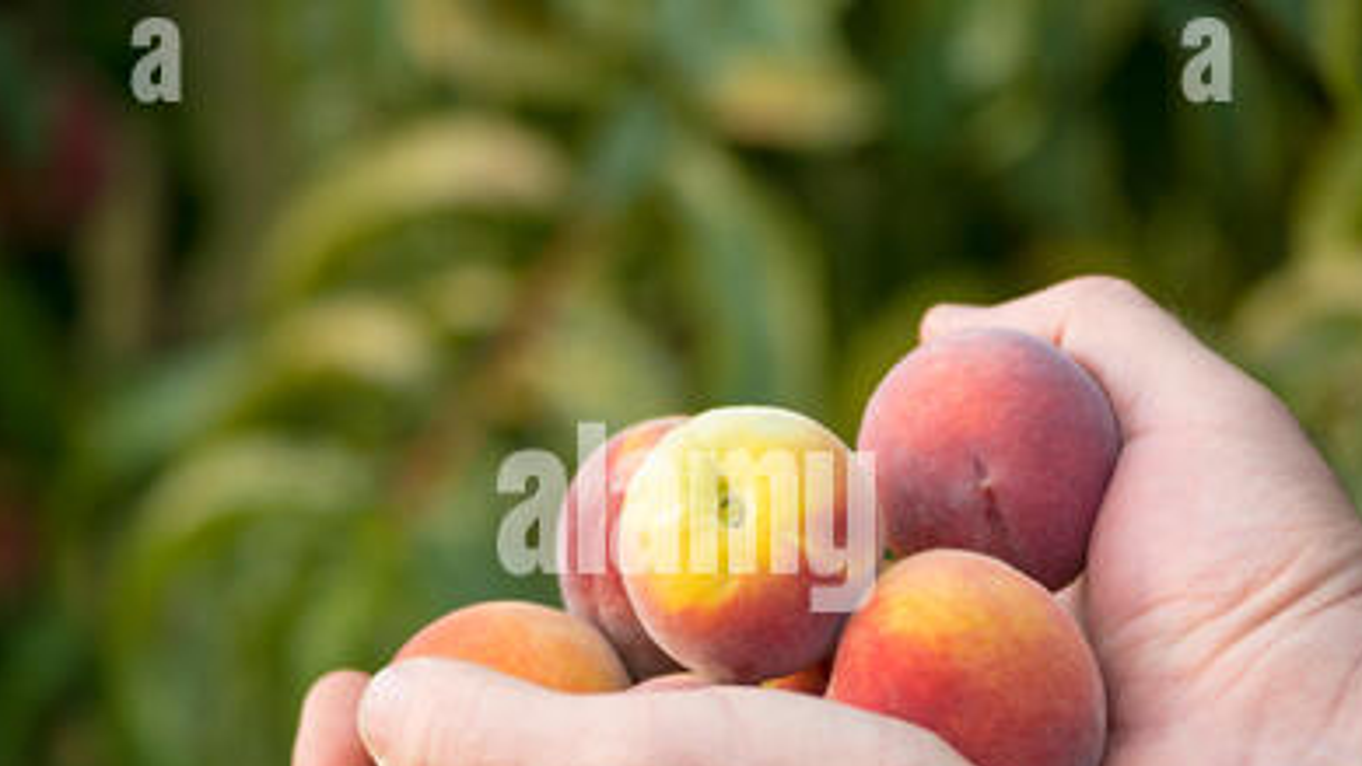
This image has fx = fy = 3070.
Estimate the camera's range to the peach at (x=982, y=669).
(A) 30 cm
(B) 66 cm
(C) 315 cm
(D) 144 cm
(B)
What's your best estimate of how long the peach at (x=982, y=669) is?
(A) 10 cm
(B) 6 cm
(B)
